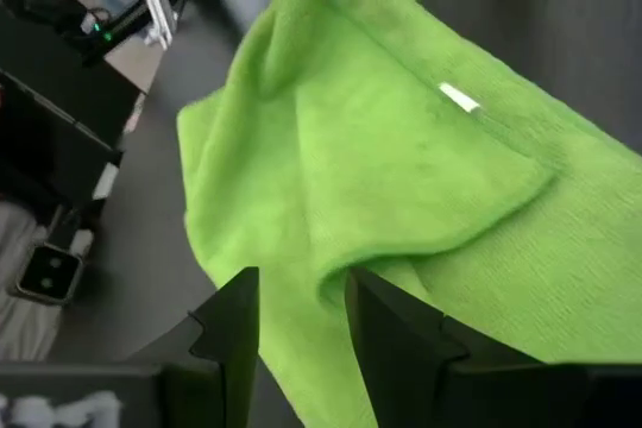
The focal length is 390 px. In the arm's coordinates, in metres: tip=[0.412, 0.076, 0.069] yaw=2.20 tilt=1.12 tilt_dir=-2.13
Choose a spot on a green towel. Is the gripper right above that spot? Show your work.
Green towel: pixel (470, 207)
Going straight down, the gripper lands at: (392, 342)
Gap right in the picture: about 0.044 m
Gap up in the picture: about 0.043 m
Picture right, in the arm's axes = (cos(yaw), sin(yaw)) = (cos(2.20), sin(2.20)) = (-0.589, 0.808)
Picture up, in the arm's axes = (-sin(yaw), cos(yaw)) = (-0.808, -0.589)
Move = gap right * picture right + gap up * picture up = 0.044 * (-0.589, 0.808) + 0.043 * (-0.808, -0.589) = (-0.061, 0.010) m
Goal = tip + move = (0.412, 0.076) + (-0.061, 0.010) = (0.351, 0.086) m
Distance to move = sqrt((-0.061)^2 + 0.010^2) = 0.062 m
Lined up (within 0.02 m)? 0.062 >= 0.02, so no
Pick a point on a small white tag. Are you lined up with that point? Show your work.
Small white tag: pixel (459, 96)
Going straight down, the gripper lands at: (392, 342)
Gap right in the picture: about 0.057 m
Gap up in the picture: about 0.098 m
Picture right, in the arm's axes = (cos(yaw), sin(yaw)) = (cos(2.20), sin(2.20)) = (-0.589, 0.808)
Picture up, in the arm's axes = (-sin(yaw), cos(yaw)) = (-0.808, -0.589)
Move = gap right * picture right + gap up * picture up = 0.057 * (-0.589, 0.808) + 0.098 * (-0.808, -0.589) = (-0.113, -0.012) m
Goal = tip + move = (0.412, 0.076) + (-0.113, -0.012) = (0.299, 0.064) m
Distance to move = sqrt((-0.113)^2 + (-0.012)^2) = 0.114 m
Lined up (within 0.02 m)? 0.114 >= 0.02, so no
